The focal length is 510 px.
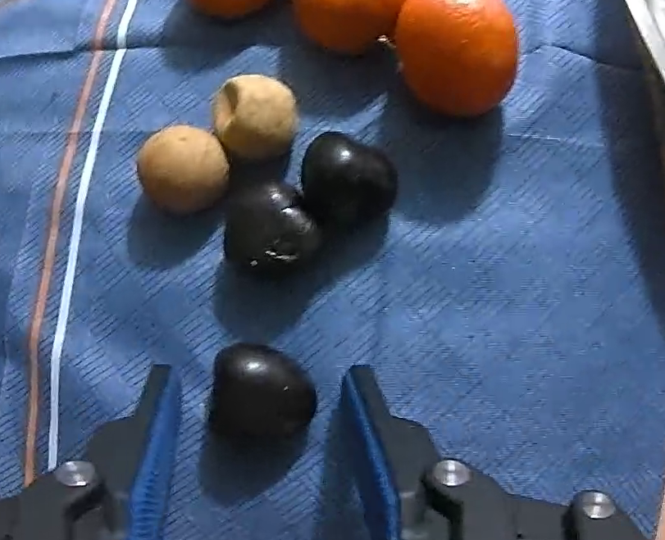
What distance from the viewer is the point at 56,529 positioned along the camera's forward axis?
59 millimetres

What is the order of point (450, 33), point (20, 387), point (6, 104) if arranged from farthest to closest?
point (6, 104)
point (20, 387)
point (450, 33)

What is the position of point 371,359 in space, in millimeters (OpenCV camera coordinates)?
(11, 24, 133)

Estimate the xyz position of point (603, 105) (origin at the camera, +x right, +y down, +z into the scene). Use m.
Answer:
(0.089, -0.051, 0.139)

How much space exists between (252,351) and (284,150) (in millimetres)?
56

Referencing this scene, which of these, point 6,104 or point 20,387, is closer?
point 20,387

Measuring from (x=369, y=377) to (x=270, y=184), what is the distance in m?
0.055

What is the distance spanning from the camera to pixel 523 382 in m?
0.129

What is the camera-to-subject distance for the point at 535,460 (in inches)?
4.92

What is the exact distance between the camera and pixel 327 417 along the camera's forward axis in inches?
5.17

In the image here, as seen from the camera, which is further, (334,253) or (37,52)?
(37,52)

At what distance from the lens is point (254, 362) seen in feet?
0.391

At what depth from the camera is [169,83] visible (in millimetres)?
153

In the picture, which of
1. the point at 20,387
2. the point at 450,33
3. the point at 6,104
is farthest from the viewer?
the point at 6,104

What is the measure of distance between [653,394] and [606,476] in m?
0.027

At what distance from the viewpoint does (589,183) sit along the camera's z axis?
0.448 ft

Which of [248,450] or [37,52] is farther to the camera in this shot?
[37,52]

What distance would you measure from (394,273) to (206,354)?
0.186 ft

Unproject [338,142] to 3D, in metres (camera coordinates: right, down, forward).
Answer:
(0.002, -0.033, 0.127)

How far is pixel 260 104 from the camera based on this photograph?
128 millimetres

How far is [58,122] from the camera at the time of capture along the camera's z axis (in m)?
0.155

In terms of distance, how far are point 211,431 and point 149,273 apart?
0.164 ft

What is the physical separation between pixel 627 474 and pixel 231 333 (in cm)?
12.5
